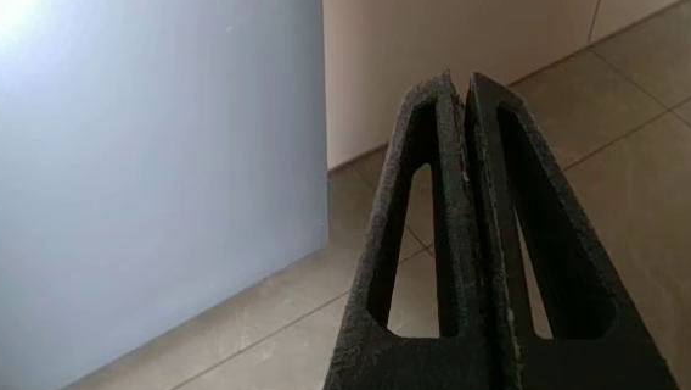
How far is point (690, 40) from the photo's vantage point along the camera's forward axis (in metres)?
1.57

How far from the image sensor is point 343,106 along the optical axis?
119.2 cm

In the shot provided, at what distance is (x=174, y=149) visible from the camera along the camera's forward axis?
3.045 ft

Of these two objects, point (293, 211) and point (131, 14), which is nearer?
point (131, 14)

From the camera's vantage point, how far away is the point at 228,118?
946mm

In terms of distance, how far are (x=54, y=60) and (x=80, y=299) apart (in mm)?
359

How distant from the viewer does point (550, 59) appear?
1.42m

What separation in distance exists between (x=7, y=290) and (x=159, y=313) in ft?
0.77

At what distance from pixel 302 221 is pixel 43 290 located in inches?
14.22

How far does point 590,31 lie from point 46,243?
1.00 metres

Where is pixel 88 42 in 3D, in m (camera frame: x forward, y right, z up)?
(0.773, -0.248, 0.149)

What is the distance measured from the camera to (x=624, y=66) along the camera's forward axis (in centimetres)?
152.9

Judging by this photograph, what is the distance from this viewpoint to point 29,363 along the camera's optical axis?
1047 mm

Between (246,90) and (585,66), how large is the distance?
0.85 m

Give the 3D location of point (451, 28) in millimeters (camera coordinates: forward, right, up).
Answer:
(1205, 165, 259)

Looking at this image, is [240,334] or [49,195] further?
[240,334]

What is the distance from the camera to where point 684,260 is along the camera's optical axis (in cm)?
124.4

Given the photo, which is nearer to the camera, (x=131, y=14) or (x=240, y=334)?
(x=131, y=14)

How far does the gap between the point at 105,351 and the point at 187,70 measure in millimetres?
452

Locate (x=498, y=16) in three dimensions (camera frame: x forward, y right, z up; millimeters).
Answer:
(1247, 246, 289)

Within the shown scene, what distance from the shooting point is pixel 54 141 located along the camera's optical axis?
83.1cm
